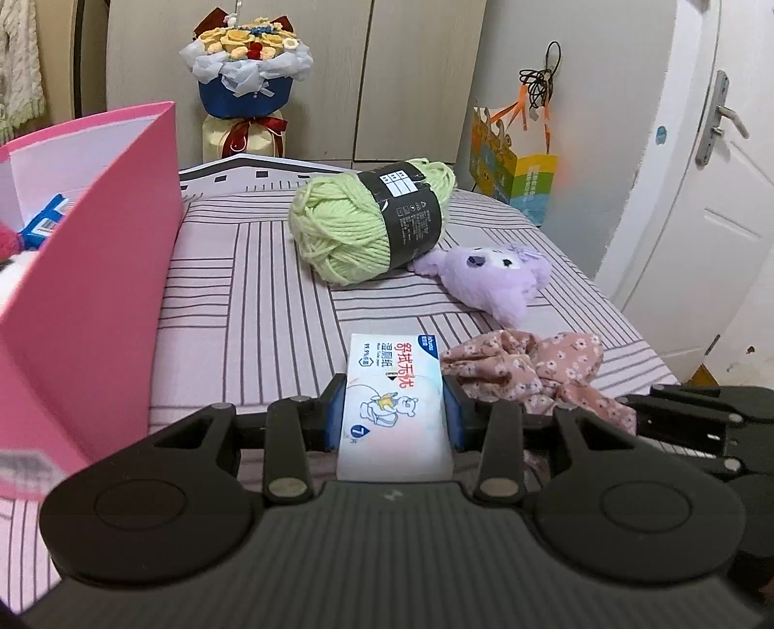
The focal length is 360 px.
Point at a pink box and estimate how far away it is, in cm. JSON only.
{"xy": [92, 271], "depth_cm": 9.8}
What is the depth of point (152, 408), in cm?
14.9
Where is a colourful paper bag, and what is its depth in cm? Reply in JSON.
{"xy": [515, 170], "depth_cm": 65.4}
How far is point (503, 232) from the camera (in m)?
0.387
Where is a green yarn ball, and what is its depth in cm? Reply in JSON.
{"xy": [368, 223], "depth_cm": 22.9}
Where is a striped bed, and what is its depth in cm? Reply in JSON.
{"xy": [242, 300], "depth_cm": 22.7}
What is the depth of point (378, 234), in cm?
23.4
